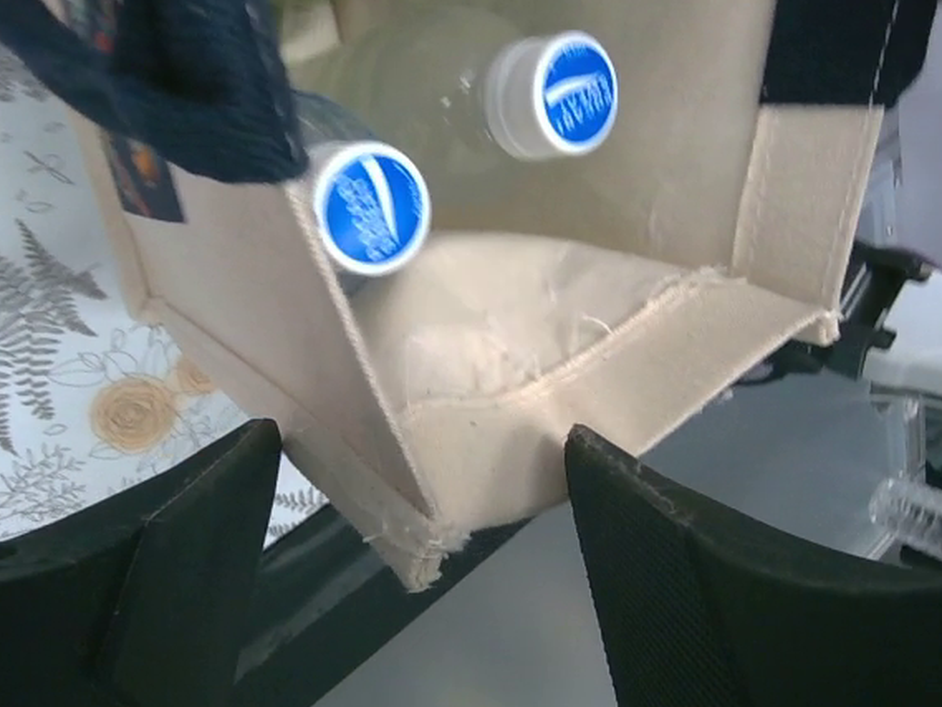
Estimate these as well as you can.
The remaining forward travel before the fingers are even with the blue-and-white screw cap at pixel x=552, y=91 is 7 centimetres.
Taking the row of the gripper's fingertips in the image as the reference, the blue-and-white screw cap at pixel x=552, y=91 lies above it.
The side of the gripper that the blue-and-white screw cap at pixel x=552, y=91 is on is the right.
